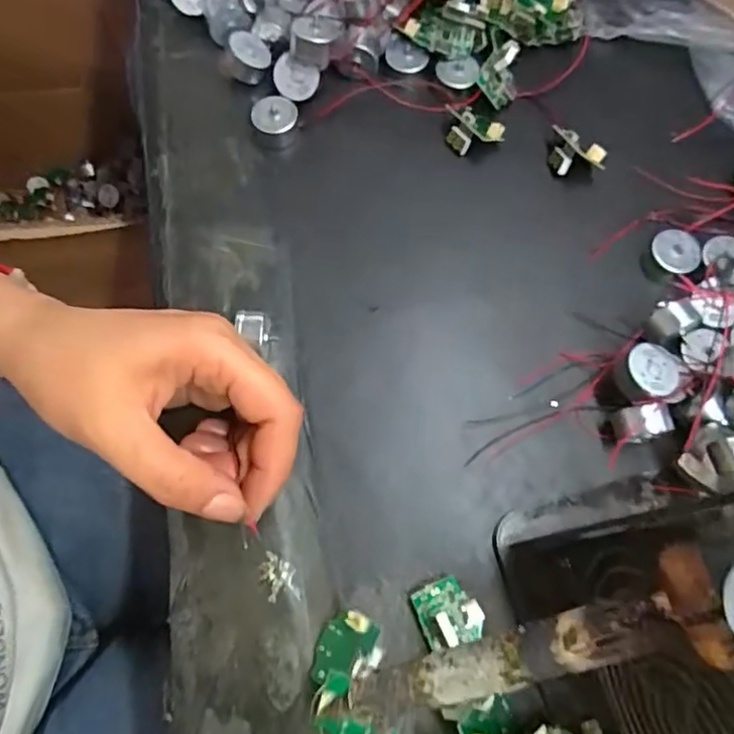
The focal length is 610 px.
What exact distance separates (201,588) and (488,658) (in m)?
0.144

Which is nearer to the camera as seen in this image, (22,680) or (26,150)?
(22,680)

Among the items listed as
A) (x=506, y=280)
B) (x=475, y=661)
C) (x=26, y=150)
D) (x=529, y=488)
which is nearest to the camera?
(x=475, y=661)

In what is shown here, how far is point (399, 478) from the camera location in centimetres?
26.2

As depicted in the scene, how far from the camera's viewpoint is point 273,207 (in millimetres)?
307

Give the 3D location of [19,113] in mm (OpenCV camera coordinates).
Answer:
(-365, -267, 637)

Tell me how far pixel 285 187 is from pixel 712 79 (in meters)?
0.254

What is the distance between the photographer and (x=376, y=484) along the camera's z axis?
261 millimetres

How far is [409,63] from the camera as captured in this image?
33.1cm

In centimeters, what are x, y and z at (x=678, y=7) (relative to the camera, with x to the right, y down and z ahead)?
(17.1, -19.7, 33.2)

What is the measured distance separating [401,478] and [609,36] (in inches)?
11.17

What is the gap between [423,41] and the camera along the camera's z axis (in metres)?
0.327

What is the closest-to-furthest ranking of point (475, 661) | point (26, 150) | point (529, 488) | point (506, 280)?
point (475, 661) < point (529, 488) < point (506, 280) < point (26, 150)

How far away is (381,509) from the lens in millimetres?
260

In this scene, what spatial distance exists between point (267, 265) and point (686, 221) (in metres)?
0.212

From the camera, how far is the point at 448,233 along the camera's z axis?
0.308 metres

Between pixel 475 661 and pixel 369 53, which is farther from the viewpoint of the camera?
pixel 369 53

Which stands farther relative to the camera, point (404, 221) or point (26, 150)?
point (26, 150)

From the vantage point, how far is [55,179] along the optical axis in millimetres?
728

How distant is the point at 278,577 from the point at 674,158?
0.285 m

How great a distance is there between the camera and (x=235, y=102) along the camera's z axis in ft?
1.098

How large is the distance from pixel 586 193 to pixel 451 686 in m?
0.257

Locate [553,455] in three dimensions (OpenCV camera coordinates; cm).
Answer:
(8.4, 4.0, 27.5)
